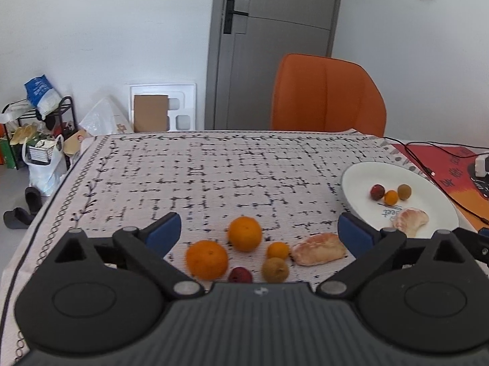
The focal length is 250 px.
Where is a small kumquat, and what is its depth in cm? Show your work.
Location: (278, 250)
Edge pixels: (266, 249), (290, 251)
Span in pixels = √((290 - 266)² + (251 - 249)²) = 24 px
Real span ≈ 2.5 cm
Distance = focal length × real span / span in pixels = 250 × 2.5 / 24 = 26.0 cm
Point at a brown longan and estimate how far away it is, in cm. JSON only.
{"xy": [275, 270], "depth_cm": 22.6}
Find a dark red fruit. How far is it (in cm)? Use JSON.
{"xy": [240, 276], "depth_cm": 21.8}
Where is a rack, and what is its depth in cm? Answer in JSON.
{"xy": [66, 104], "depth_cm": 133.6}
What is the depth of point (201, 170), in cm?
39.1
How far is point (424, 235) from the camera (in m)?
0.299
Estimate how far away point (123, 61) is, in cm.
140.2
